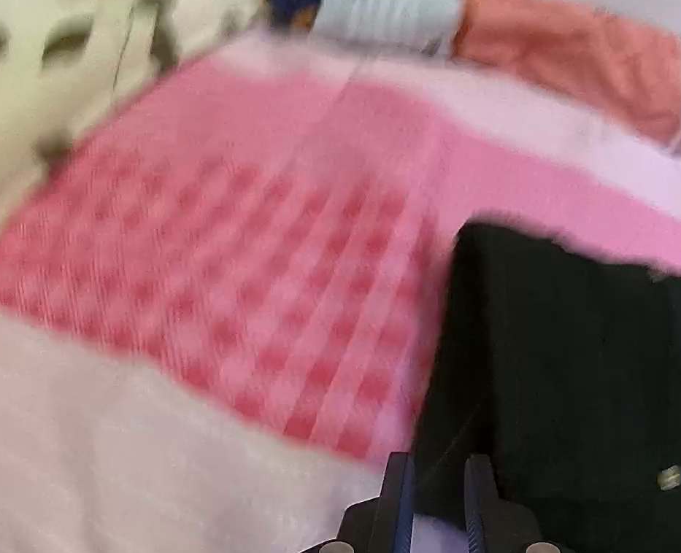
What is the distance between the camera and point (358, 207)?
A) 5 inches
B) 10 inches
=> B
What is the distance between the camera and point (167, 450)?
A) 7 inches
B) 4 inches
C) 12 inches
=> A
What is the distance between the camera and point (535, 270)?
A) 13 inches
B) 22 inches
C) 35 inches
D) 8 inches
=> D
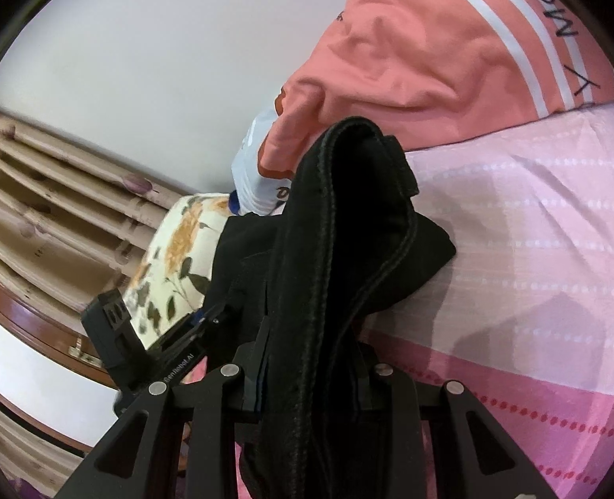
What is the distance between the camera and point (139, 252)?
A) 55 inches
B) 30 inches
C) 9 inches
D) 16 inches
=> B
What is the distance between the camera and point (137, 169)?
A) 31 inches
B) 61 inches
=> A
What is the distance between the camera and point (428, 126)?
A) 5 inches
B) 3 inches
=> A
